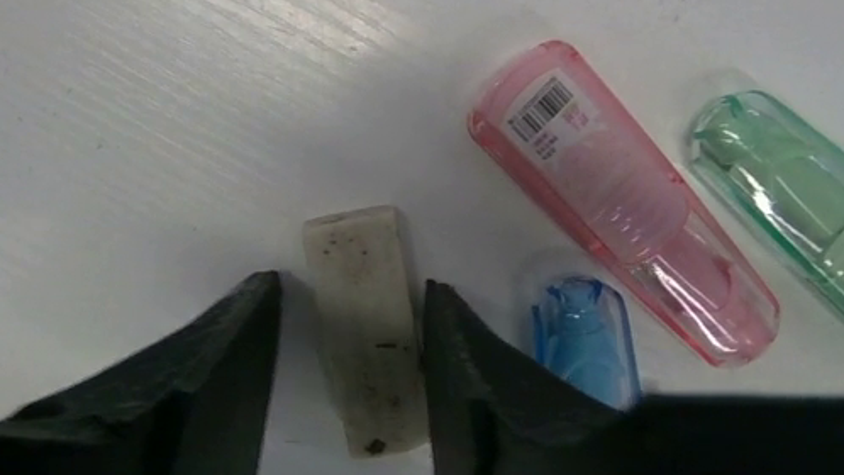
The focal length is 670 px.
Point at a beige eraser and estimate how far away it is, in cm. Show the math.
Location: (370, 324)
Edges: (351, 210), (390, 451)
Size in the image = sqrt((390 - 351)**2 + (451 - 210)**2) = 244 px
Real size ~ 5.7 cm
Depth = focal length * real size / size in the image = 670 * 5.7 / 244 = 15.7 cm
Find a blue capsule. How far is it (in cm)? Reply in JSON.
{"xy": [583, 336], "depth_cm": 14.4}
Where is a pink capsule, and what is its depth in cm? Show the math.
Location: (619, 202)
Edges: (500, 69), (766, 347)
Size in the image = sqrt((766 - 500)**2 + (347 - 69)**2) = 385 px
Real size ~ 8.5 cm
Depth = focal length * real size / size in the image = 670 * 8.5 / 385 = 14.8 cm
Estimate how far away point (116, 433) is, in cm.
6.2
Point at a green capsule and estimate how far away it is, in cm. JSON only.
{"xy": [814, 221], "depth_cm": 13.9}
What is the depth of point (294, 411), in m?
0.156
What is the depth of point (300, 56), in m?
0.142
